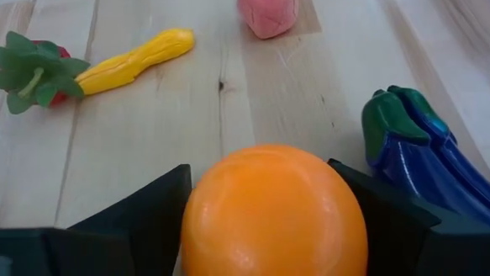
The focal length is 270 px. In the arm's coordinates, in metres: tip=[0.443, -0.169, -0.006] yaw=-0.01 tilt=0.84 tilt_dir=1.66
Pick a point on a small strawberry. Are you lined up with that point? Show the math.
Small strawberry: at (35, 74)
Going straight down, the gripper lands at: (256, 175)
Error right in the picture ≈ -0.095 m
Error up in the picture ≈ 0.042 m
Picture right, in the arm's axes = (cos(yaw), sin(yaw)) = (cos(-0.01), sin(-0.01)) = (1.000, -0.010)
Picture up, in the arm's axes = (-sin(yaw), cos(yaw)) = (0.010, 1.000)
Move = error right × picture right + error up × picture up = -0.095 × (1.000, -0.010) + 0.042 × (0.010, 1.000) = (-0.095, 0.043) m
Goal = tip + move = (0.443, -0.169) + (-0.095, 0.043) = (0.348, -0.126) m
Distance to move = √((-0.095)² + 0.043²) = 0.104 m
Lined up (within 0.02 m)? 0.104 ≥ 0.02, so no
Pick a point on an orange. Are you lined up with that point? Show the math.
Orange: at (274, 224)
Going straight down, the gripper lands at: (256, 175)
Error right in the picture ≈ 0.004 m
Error up in the picture ≈ -0.025 m
Picture right, in the arm's axes = (cos(yaw), sin(yaw)) = (cos(-0.01), sin(-0.01)) = (1.000, -0.010)
Picture up, in the arm's axes = (-sin(yaw), cos(yaw)) = (0.010, 1.000)
Move = error right × picture right + error up × picture up = 0.004 × (1.000, -0.010) + (-0.025) × (0.010, 1.000) = (0.004, -0.025) m
Goal = tip + move = (0.443, -0.169) + (0.004, -0.025) = (0.447, -0.194) m
Distance to move = √(0.004² + (-0.025)²) = 0.025 m
Lined up (within 0.02 m)? 0.025 ≥ 0.02, so no
